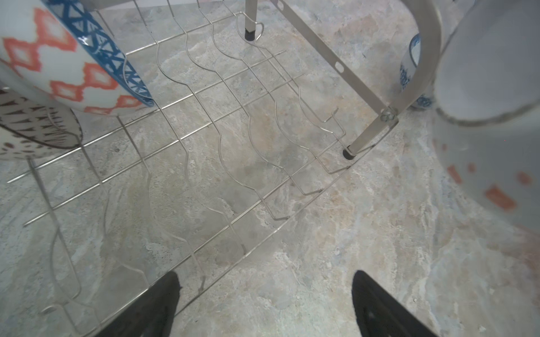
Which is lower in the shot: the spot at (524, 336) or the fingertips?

the spot at (524, 336)

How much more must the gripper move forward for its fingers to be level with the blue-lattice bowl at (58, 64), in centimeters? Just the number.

5.5

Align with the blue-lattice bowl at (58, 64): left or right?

left

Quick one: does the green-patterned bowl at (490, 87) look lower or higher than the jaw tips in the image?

higher

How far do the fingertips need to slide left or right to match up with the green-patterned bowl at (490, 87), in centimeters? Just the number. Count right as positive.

7.0

